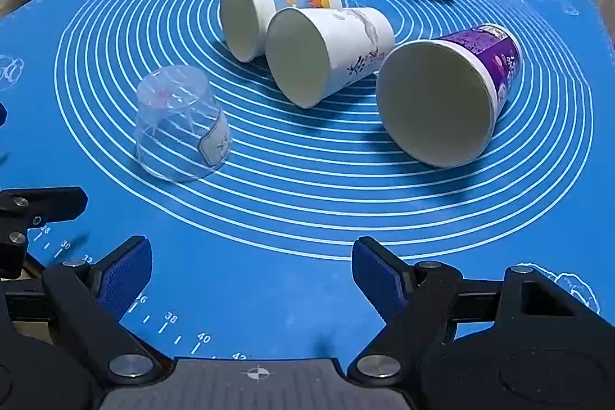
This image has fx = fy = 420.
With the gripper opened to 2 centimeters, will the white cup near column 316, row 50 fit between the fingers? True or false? False
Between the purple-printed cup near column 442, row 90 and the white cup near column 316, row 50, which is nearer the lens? The closer one is the purple-printed cup.
